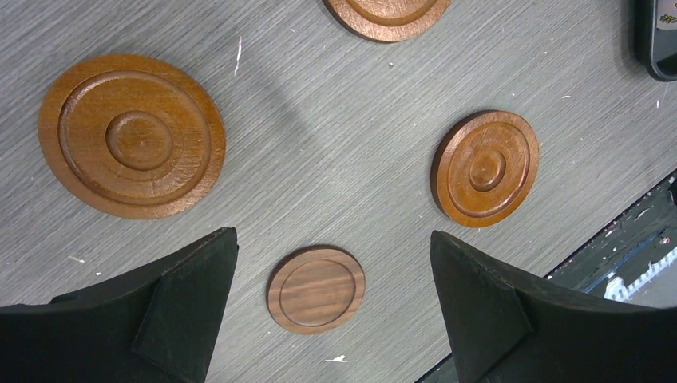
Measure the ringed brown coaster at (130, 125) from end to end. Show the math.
Physical size ≈ 10.8 cm
Opposite edges: (118, 215), (145, 56)
Size in pixels = √((145 - 118)² + (215 - 56)²) = 161 px
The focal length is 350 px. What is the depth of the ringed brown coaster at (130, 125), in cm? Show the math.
Distance from the camera = focal length · physical size / size in pixels = 350 · 10.8 / 161 = 23.5 cm
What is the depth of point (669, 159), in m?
0.390
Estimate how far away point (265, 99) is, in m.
0.249
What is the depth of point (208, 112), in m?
0.231
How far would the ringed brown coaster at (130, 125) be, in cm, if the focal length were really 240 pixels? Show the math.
Distance from the camera = focal length · physical size / size in pixels = 240 · 10.8 / 161 = 16.1 cm
